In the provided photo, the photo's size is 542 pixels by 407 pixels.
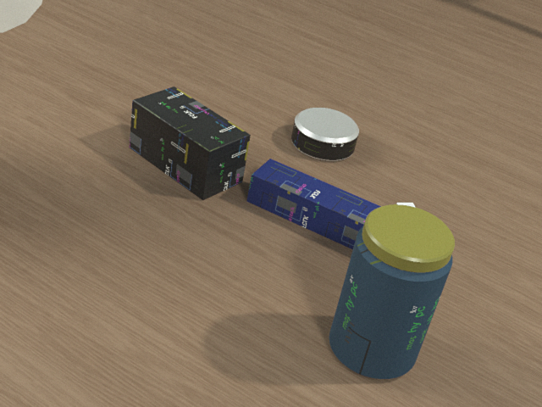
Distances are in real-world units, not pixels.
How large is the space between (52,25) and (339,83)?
444 mm

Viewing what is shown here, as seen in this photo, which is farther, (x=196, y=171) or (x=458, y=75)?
(x=458, y=75)

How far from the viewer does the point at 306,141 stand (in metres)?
1.03

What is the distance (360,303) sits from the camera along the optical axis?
70.8 centimetres

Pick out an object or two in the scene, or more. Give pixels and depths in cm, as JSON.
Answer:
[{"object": "can", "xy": [324, 134], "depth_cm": 102.7}]

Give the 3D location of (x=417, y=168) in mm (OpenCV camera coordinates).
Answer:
(192, -46, 1065)

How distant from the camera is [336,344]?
0.75 metres

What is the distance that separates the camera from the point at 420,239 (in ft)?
2.26

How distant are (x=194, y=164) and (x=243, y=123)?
0.19 metres

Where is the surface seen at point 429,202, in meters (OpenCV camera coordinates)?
(0.196, -0.002, 1.004)

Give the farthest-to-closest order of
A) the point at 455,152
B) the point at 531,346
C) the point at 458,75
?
the point at 458,75, the point at 455,152, the point at 531,346

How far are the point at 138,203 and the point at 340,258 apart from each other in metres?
0.23

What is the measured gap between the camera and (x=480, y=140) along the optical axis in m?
1.15

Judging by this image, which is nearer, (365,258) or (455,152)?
(365,258)

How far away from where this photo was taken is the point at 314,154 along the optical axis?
1.03 m

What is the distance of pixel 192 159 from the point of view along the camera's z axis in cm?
91.7

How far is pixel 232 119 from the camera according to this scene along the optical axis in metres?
1.09

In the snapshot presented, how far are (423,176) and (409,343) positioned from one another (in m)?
0.37
